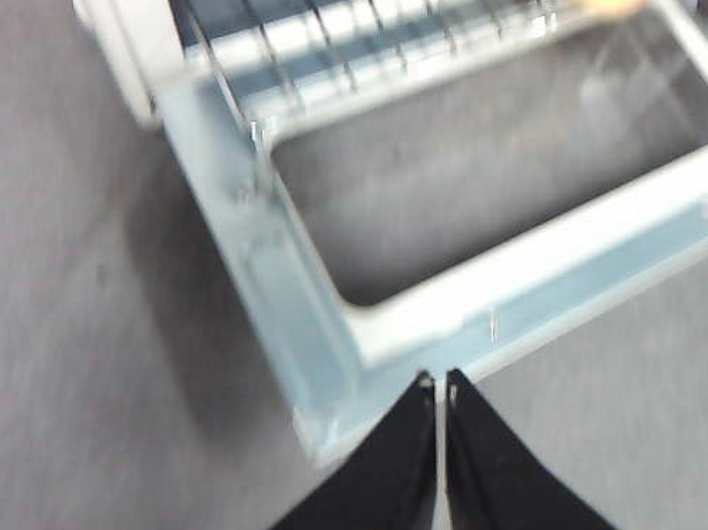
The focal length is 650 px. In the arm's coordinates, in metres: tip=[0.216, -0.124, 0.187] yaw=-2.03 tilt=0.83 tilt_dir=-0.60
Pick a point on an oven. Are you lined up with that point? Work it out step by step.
Oven: at (442, 162)
Where the gripper would land if it went straight down: (384, 466)
Error right in the picture ≈ 0.023 m
Error up in the picture ≈ 0.151 m
Picture right, in the arm's axes = (cos(yaw), sin(yaw)) = (cos(-2.03), sin(-2.03)) = (-0.443, -0.896)
Picture up, in the arm's axes = (-sin(yaw), cos(yaw)) = (0.896, -0.443)
Move = error right × picture right + error up × picture up = 0.023 × (-0.443, -0.896) + 0.151 × (0.896, -0.443) = (0.125, -0.088) m
Target = tip + move = (0.216, -0.124) + (0.125, -0.088) = (0.341, -0.212) m
Length of the move = √(0.125² + (-0.088)²) = 0.153 m
Lined up (within 0.02 m)? 0.153 ≥ 0.02, so no
